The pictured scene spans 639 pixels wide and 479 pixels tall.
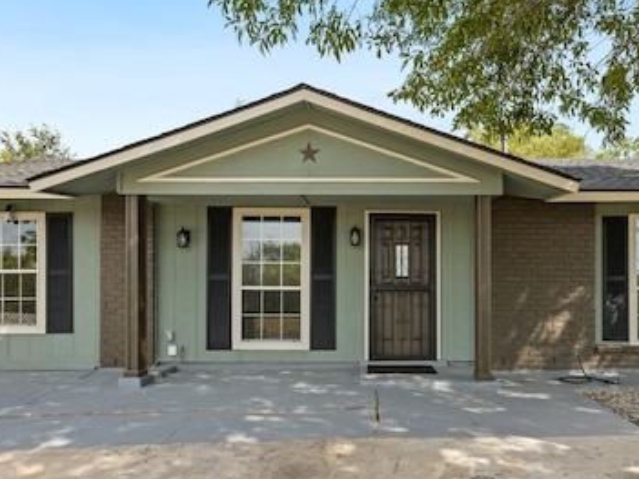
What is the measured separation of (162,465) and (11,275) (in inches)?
230

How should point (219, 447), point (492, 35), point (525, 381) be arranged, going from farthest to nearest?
point (525, 381) > point (492, 35) > point (219, 447)

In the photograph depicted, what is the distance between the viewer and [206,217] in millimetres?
8618

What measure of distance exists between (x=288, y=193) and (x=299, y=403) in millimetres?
2652

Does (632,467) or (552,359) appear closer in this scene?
(632,467)

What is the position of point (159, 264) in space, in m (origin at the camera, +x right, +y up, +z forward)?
(-2.42, -0.42, 8.64)

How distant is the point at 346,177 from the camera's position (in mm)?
7080

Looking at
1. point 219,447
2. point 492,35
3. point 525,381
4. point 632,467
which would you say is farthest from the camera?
point 525,381

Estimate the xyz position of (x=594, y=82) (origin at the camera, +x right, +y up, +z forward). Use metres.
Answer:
(3.33, 1.88, 6.56)

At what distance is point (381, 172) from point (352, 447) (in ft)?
12.1

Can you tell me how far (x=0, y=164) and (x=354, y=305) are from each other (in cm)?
706

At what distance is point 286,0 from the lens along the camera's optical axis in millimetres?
5325

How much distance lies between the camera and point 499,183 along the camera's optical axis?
6.89m

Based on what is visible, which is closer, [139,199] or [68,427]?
[68,427]

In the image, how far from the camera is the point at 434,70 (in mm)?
6571

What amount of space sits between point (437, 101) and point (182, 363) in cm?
530

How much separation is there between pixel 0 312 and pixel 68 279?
1.19 metres

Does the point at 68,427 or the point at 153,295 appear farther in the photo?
the point at 153,295

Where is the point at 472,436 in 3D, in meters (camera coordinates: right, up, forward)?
(1.39, -1.78, 4.73)

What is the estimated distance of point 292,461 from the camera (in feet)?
13.8

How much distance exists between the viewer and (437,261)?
8.27 metres

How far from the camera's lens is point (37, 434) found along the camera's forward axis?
516 cm

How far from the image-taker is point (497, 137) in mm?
6974
